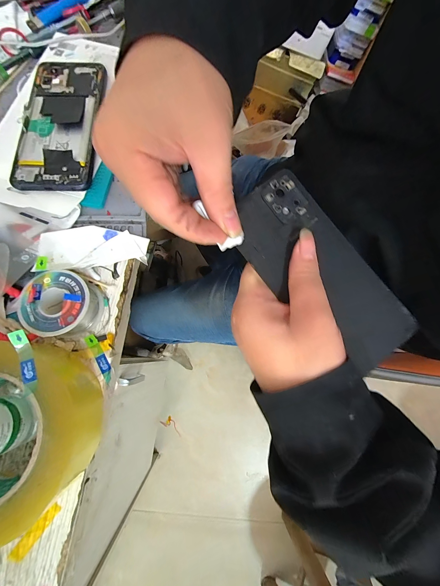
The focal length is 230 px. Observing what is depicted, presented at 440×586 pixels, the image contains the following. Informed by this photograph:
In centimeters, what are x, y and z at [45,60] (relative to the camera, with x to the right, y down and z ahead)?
(-20.0, -26.5, 26.7)

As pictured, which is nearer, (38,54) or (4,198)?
(4,198)

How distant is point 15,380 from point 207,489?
94.4 centimetres

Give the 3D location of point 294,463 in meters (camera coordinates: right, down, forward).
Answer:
(0.042, 0.097, 0.133)

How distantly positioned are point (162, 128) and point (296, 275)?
0.389ft

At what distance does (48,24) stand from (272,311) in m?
0.432

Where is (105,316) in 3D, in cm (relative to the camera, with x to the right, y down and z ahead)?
(-10.6, 2.2, 21.7)

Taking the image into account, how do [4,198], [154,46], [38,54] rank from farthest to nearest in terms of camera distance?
[38,54]
[4,198]
[154,46]

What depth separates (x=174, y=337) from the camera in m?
0.520

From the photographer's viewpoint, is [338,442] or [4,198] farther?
[4,198]

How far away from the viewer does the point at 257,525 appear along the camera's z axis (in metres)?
0.810

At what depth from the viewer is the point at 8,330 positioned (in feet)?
0.676

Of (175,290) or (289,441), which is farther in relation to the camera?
(175,290)

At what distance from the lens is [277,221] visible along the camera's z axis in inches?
6.95

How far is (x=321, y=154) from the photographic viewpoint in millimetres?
266

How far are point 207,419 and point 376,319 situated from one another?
85.1cm

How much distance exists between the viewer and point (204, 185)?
146 mm

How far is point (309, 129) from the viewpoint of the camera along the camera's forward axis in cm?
26.4

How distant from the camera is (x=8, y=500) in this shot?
142mm

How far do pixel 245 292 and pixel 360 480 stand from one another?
118 mm

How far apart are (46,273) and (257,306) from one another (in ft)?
0.575

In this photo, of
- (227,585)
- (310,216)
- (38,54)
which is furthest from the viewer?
(227,585)

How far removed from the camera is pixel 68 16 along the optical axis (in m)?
0.284
